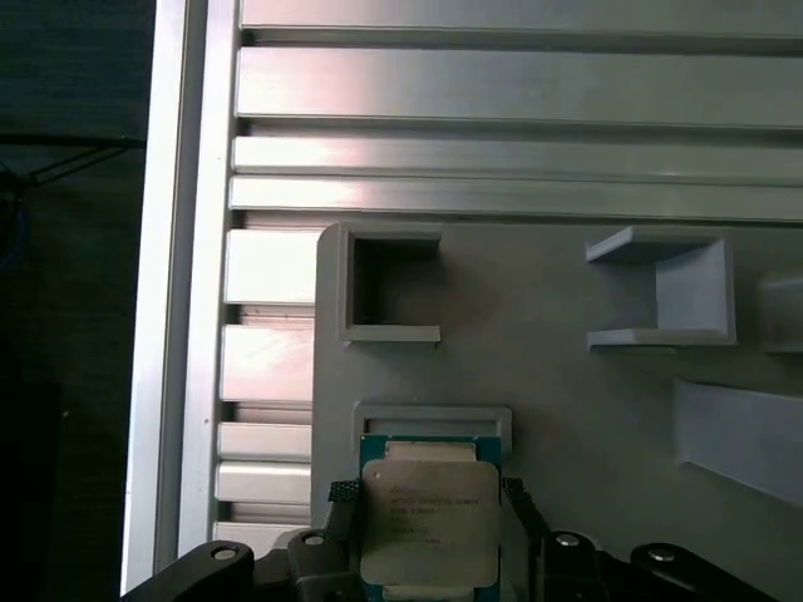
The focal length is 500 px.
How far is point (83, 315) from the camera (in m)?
1.057
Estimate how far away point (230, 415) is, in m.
0.206
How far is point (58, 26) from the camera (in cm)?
112.2
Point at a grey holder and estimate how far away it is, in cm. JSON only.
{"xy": [693, 264], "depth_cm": 17.1}
